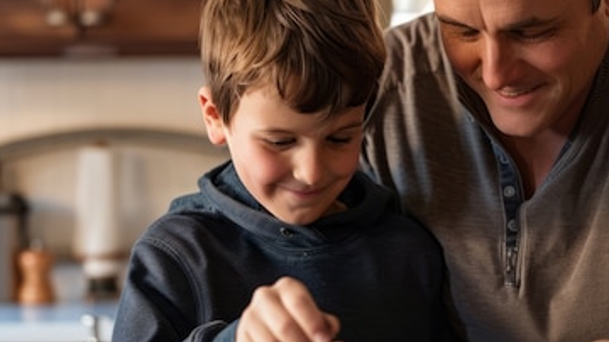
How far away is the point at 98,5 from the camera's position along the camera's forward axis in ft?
10.8

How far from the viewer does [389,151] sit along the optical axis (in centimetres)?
179

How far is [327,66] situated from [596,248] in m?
0.39

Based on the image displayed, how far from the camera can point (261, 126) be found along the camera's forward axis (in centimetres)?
151

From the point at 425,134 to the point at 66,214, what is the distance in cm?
205

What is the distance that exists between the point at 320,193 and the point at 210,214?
0.45 ft

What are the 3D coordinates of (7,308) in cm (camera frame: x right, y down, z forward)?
(-66, 31, 331)

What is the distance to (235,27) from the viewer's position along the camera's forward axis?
5.08 ft

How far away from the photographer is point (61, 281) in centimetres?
355

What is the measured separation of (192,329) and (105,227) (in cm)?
200

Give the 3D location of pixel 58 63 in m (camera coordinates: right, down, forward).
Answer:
(-0.61, -0.27, 3.67)

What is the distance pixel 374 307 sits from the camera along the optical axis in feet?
5.33

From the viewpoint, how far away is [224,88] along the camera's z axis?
1.54 m

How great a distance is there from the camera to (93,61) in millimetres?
3654

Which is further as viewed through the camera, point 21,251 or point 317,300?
point 21,251

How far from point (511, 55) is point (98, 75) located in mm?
2247

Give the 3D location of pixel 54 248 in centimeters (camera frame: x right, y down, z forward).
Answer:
(-62, 19, 367)

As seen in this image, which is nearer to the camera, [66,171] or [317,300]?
[317,300]

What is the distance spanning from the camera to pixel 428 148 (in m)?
1.76

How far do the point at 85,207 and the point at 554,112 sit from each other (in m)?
2.08
